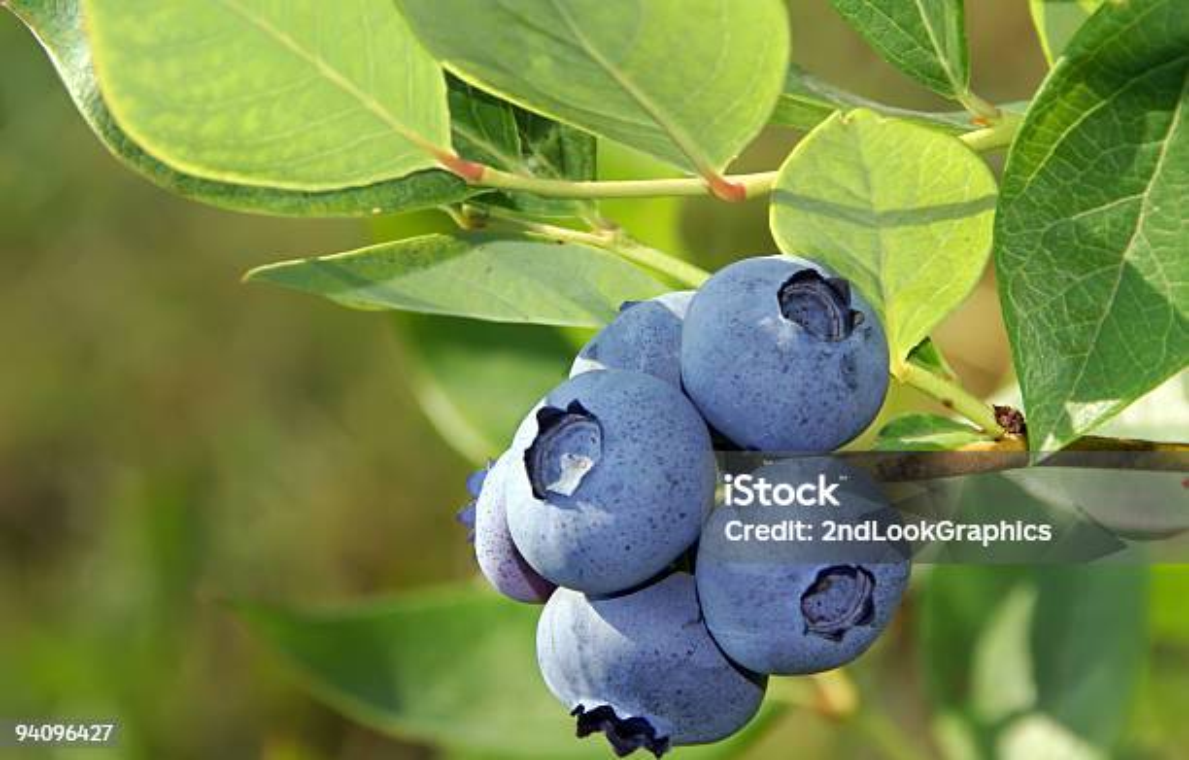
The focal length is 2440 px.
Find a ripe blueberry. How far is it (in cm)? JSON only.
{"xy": [609, 481], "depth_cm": 16.7}
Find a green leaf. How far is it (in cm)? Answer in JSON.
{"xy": [473, 280], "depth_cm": 19.3}
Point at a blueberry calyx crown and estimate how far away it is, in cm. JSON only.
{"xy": [562, 449], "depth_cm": 16.9}
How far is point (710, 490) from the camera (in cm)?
16.9
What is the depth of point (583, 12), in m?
0.166
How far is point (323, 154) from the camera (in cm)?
17.8
